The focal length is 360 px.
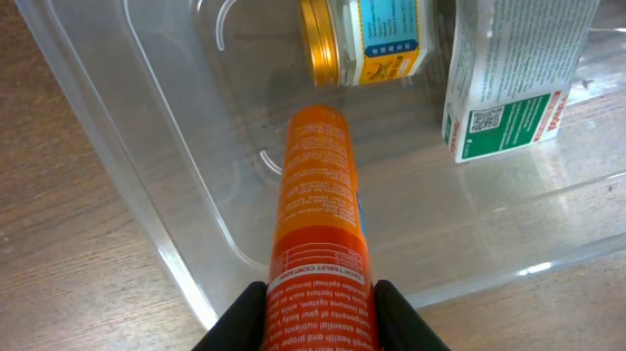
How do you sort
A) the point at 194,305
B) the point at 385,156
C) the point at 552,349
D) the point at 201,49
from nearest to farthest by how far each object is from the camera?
the point at 194,305 < the point at 201,49 < the point at 385,156 < the point at 552,349

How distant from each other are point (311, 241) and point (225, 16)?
131 millimetres

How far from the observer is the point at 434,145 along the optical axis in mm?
201

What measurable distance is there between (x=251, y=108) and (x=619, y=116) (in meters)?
0.206

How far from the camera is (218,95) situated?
0.615 feet

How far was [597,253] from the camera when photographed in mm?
233

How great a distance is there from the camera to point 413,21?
134 millimetres

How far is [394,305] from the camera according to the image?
77mm

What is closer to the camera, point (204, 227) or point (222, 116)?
point (222, 116)

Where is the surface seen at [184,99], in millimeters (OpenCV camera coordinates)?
(-66, -39, 188)

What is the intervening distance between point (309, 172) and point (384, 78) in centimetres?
6.5

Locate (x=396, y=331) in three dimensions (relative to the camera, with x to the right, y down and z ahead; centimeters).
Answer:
(1.6, 3.0, 6.9)

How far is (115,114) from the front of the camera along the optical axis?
190 mm

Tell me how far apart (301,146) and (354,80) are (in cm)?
4.3

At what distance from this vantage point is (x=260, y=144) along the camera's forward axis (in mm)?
198

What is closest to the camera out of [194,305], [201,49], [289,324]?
[289,324]

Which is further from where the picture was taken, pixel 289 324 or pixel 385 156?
pixel 385 156

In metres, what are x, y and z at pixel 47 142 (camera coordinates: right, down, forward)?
(-0.141, -0.018, 0.195)

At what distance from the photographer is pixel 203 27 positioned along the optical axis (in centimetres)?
17.5

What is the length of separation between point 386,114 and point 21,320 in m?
0.263

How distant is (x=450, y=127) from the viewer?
17.4cm

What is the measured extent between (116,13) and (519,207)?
244mm

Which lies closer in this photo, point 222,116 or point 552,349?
point 222,116
